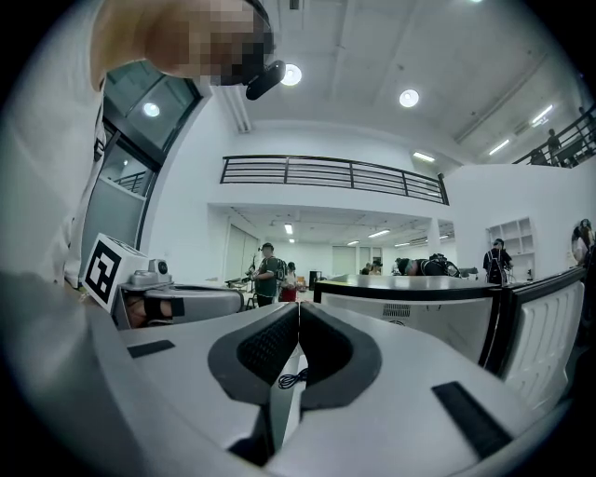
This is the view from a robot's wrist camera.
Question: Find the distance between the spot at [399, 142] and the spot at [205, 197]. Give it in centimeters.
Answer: About 542.5 centimeters apart.

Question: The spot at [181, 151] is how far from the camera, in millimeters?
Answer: Roughly 1832 millimeters from the viewpoint.

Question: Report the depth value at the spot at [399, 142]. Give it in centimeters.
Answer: 319.5 centimeters, roughly.

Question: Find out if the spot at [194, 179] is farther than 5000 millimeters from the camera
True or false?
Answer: false

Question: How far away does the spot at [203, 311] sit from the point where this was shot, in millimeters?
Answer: 106 millimeters or so.

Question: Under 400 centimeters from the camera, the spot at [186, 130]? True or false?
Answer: true

